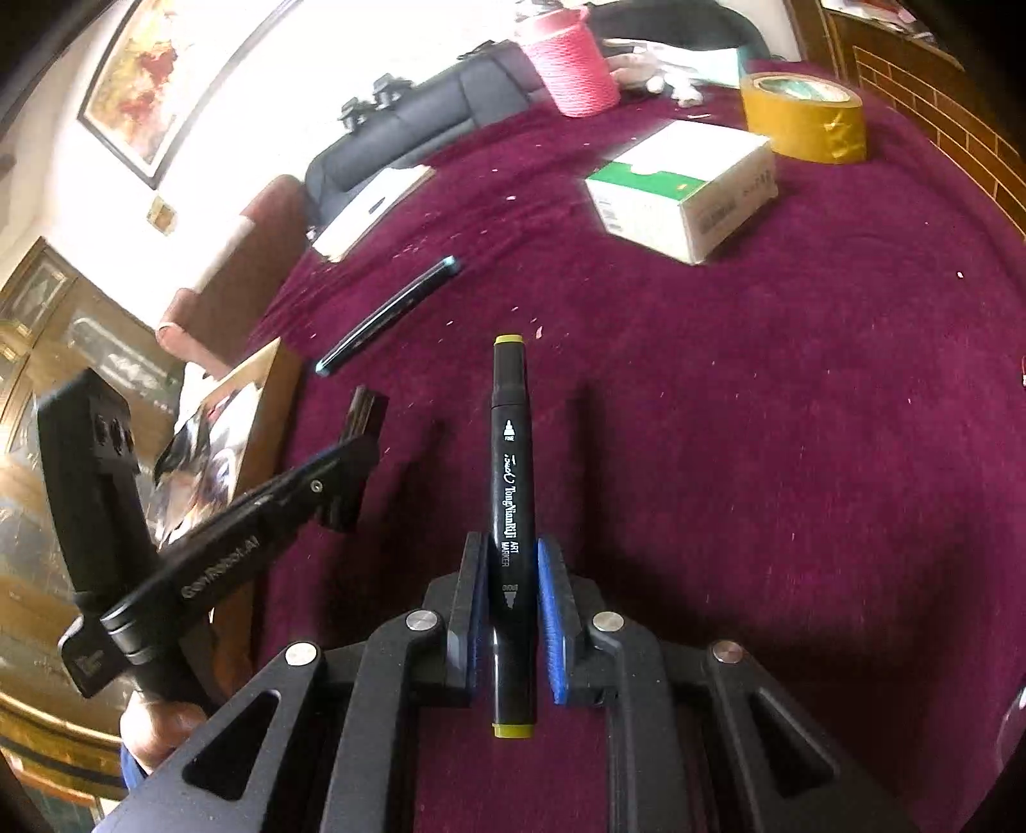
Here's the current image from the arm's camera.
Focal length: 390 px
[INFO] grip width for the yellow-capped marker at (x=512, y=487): 14 mm.
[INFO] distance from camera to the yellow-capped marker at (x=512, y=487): 124 mm.
